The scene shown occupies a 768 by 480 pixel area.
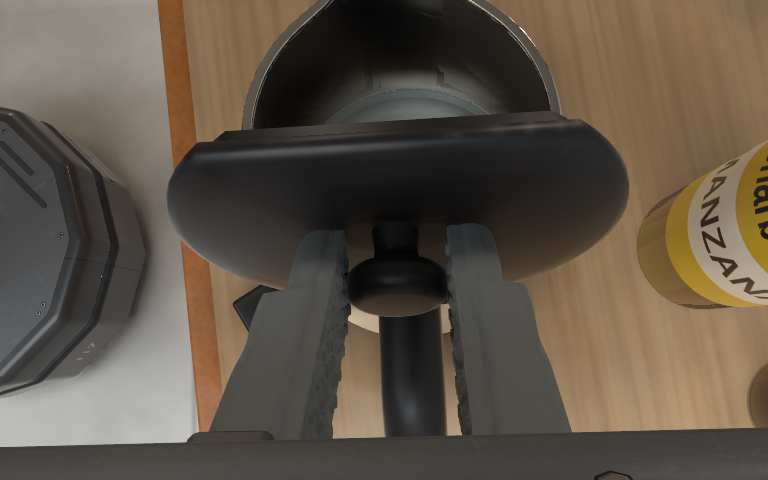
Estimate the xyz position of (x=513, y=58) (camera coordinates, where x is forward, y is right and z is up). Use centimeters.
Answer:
(27.5, 5.4, 7.5)

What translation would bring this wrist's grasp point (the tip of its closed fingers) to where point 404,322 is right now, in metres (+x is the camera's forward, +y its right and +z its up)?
(0.077, 0.004, -0.024)

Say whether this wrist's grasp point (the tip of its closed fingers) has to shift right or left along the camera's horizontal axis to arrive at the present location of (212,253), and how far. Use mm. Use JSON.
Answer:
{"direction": "left", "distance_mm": 50}

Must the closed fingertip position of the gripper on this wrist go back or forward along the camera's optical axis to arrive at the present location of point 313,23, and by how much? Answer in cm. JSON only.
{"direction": "forward", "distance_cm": 9.7}

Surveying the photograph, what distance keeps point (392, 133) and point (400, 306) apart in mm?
41

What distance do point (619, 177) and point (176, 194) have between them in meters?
0.10

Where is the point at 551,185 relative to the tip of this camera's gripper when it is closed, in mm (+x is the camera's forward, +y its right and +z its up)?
(-17, 34, 18)

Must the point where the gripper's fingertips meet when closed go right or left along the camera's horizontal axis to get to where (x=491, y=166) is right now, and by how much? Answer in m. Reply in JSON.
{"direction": "right", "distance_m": 0.019}

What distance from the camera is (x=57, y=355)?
1.14 m

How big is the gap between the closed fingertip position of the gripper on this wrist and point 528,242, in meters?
0.04

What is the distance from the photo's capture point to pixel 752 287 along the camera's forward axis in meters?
0.30

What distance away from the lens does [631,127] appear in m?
0.44

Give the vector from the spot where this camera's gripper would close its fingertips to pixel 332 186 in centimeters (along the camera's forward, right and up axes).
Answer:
(-1.9, -1.5, 1.7)

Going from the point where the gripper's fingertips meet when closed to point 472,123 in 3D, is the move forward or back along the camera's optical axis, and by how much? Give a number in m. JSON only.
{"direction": "back", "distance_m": 0.021}

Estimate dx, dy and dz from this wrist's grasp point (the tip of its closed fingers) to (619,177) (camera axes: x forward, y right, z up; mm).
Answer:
(-13, 50, 20)

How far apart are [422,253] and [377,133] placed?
4.5 cm

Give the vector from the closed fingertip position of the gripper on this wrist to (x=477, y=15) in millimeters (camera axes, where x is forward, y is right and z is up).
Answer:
(97, 33, 94)

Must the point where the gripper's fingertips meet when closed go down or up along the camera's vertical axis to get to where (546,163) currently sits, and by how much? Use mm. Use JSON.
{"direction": "up", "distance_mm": 22}

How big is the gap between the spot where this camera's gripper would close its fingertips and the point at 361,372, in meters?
0.28

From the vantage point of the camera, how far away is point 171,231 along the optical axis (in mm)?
1328
